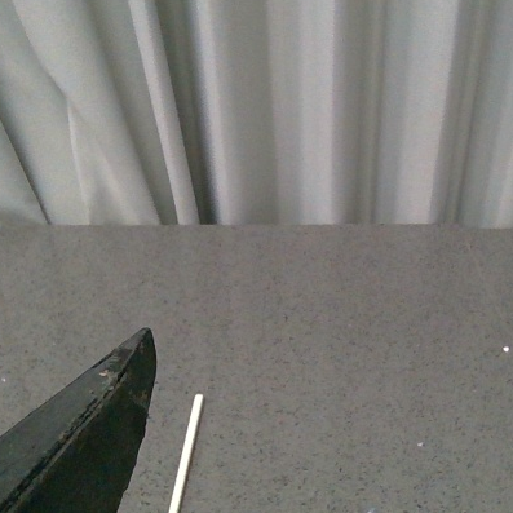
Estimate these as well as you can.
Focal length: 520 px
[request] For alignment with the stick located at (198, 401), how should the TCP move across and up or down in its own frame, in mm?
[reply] The gripper should go 109 mm left and 281 mm down.
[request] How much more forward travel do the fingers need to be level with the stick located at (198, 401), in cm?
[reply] Approximately 23.1 cm.
